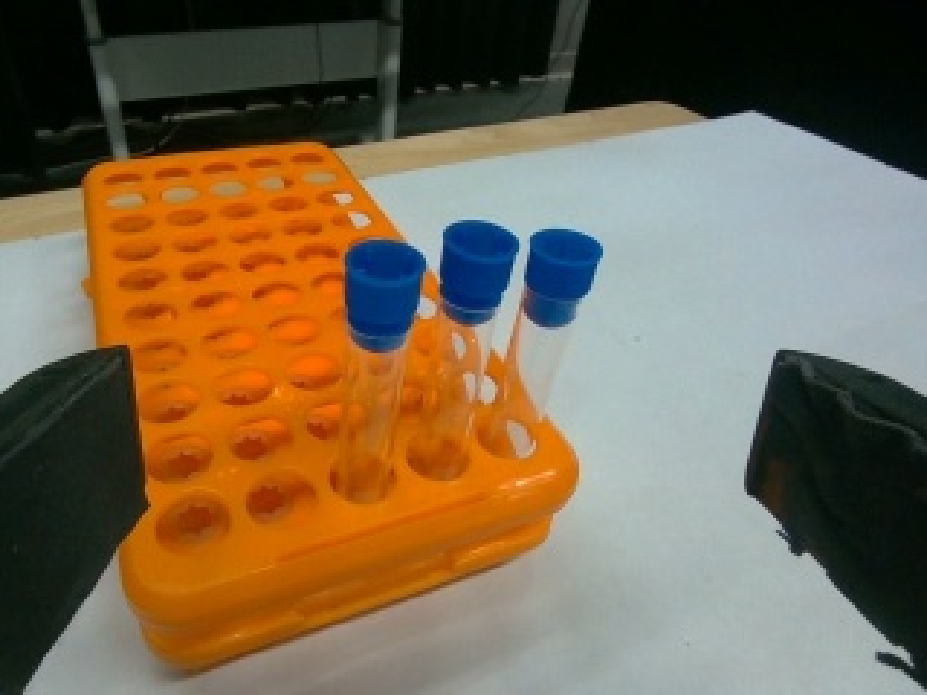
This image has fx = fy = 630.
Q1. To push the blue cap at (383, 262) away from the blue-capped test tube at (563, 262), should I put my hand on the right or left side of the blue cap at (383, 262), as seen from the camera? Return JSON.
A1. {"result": "right"}

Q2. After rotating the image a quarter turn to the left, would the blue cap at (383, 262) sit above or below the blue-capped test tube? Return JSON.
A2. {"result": "below"}

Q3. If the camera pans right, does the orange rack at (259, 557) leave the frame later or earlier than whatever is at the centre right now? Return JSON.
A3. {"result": "earlier"}

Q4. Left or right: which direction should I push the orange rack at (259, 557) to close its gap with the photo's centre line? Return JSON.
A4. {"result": "right"}

